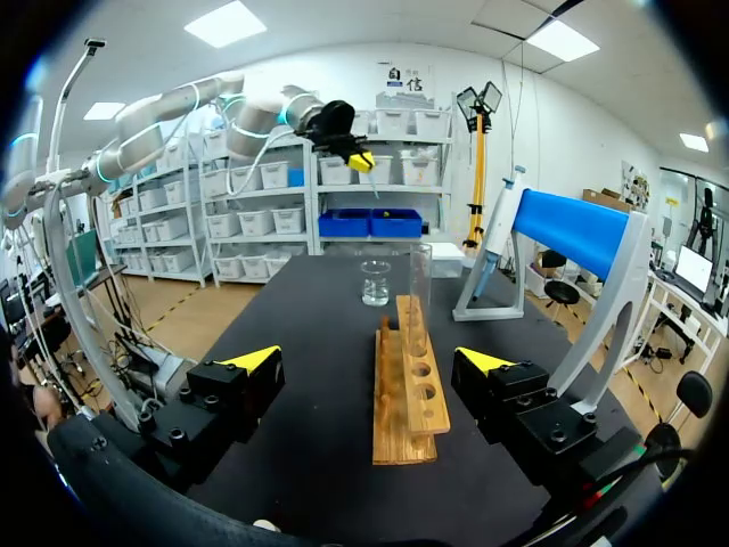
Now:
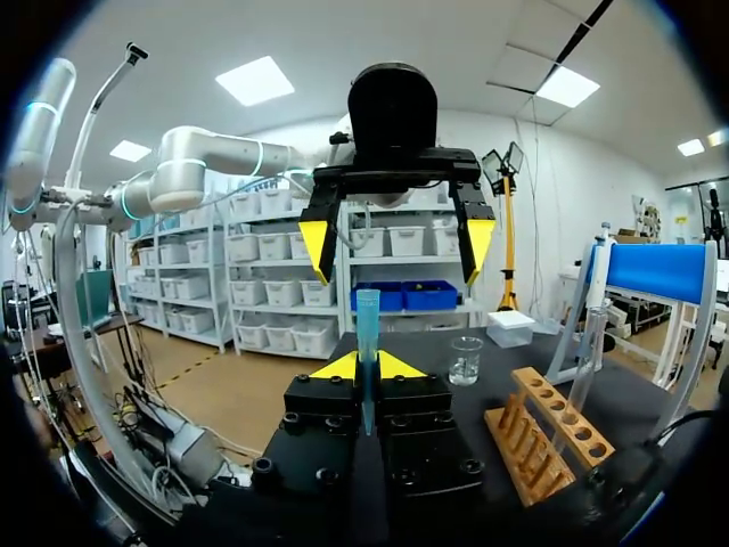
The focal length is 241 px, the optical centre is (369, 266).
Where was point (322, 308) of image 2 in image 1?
[293, 235]
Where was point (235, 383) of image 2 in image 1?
[214, 314]
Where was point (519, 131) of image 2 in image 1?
[505, 73]
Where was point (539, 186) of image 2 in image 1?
[520, 129]
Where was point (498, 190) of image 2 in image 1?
[473, 127]
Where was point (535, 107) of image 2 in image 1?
[525, 53]
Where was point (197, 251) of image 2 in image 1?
[174, 192]
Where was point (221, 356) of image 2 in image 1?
[202, 290]
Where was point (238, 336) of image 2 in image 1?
[217, 269]
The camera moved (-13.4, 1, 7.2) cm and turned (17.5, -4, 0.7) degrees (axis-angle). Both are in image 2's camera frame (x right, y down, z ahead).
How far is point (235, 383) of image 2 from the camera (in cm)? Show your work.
In image 1: (214, 314)
Lens distortion: too large to triangulate
Depth by eye ≈ 156.9 cm
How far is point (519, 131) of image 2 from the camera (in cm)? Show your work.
In image 1: (505, 73)
Lens distortion: too large to triangulate
Depth by eye ≈ 212.0 cm
